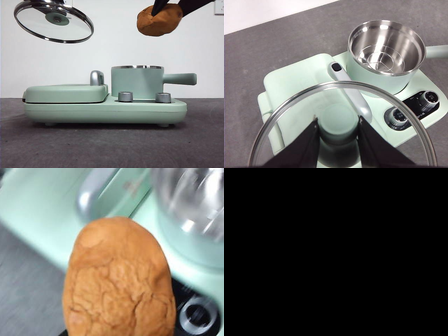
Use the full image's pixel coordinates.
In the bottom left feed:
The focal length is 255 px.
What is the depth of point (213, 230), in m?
0.211
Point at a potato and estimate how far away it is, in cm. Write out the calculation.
Pixel: (118, 306)
Edge pixels: (63, 312), (175, 312)
Size in the image = 175 - 63 = 112 px
Physical size ≈ 4.7 cm
Distance from the camera = focal length * physical size / size in the image = 255 * 4.7 / 112 = 10.7 cm
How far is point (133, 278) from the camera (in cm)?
10.2
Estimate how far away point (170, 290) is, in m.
0.109
